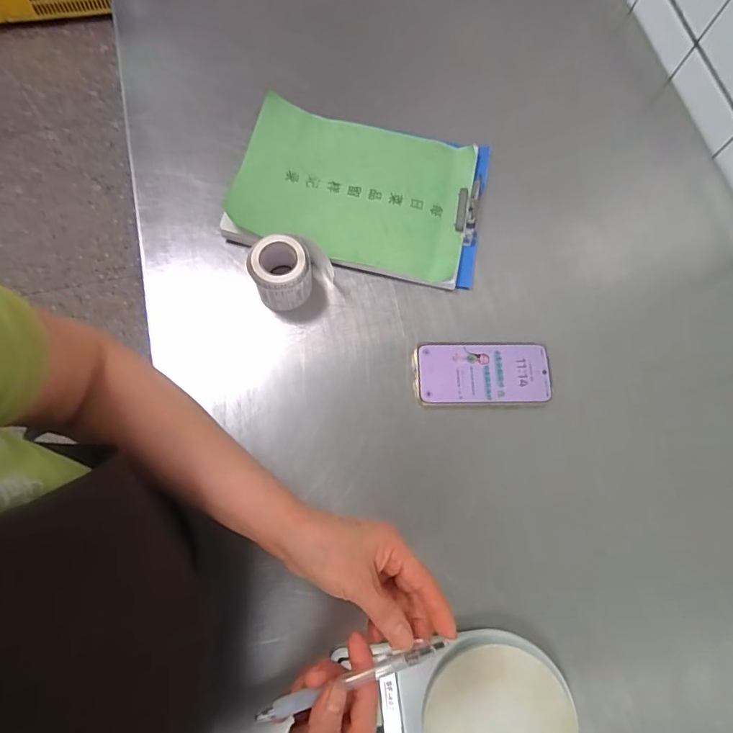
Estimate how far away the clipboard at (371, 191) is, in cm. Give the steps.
Opposite edges: (228, 189), (476, 245)
Actual size across the line of sight ≈ 31.4 cm
Apparent size = √((476 - 228)² + (245 - 189)²) = 254 px
Focal length ≈ 480 px
Depth = focal length · actual size / apparent size = 480 · 31.4 / 254 = 59.3 cm
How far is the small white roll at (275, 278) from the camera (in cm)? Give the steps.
Opposite edges: (279, 234), (279, 312)
Actual size across the line of sight ≈ 8.9 cm
Apparent size = 312 - 234 = 78 px
Depth = focal length · actual size / apparent size = 480 · 8.9 / 78 = 54.8 cm
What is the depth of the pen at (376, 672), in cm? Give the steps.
Opposite edges: (256, 720), (443, 639)
Actual size across the line of sight ≈ 14.5 cm
Apparent size = √((443 - 256)² + (720 - 639)²) = 204 px
Depth = focal length · actual size / apparent size = 480 · 14.5 / 204 = 34.1 cm
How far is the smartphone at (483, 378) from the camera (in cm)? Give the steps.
Opposite edges: (415, 374), (550, 374)
Actual size across the line of sight ≈ 15.2 cm
Apparent size = 550 - 415 = 135 px
Depth = focal length · actual size / apparent size = 480 · 15.2 / 135 = 54.0 cm
